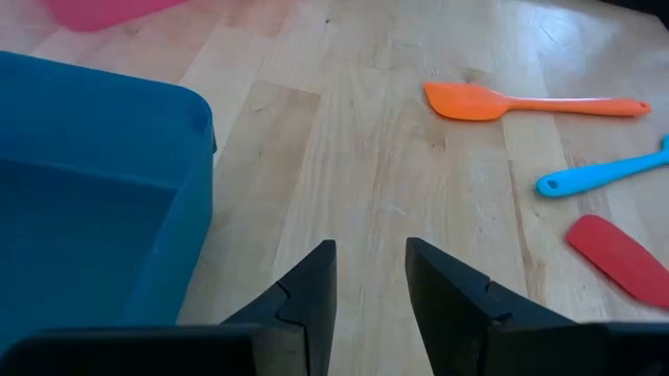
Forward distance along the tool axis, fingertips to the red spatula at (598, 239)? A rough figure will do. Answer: About 9cm along the axis.
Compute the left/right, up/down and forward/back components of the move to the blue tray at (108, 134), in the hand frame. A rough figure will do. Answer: Move 12cm left, 3cm up and 6cm forward.
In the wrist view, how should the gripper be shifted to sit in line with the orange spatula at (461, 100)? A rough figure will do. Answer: Translate 9cm right and 3cm up.
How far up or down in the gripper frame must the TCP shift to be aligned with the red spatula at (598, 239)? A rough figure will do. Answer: Shift 5cm down.
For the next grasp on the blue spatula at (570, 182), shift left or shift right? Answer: It's right for the blue spatula at (570, 182).
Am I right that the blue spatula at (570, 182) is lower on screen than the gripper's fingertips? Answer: No.
